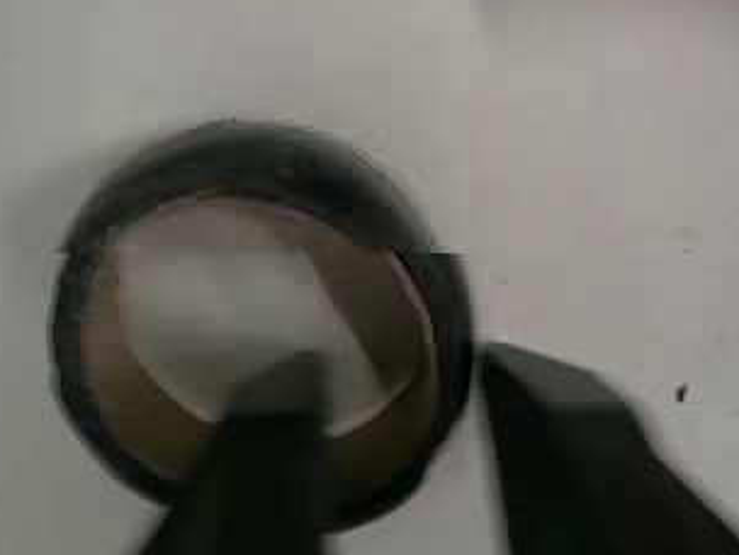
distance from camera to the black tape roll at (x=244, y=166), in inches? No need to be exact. 3 inches
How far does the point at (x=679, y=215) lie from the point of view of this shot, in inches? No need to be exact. 4 inches
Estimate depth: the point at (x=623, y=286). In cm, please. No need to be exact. 10 centimeters
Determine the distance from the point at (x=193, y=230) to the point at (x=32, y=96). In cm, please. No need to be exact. 2 centimeters
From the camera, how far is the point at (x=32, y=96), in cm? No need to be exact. 9 centimeters
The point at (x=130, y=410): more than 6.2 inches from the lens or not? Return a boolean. false
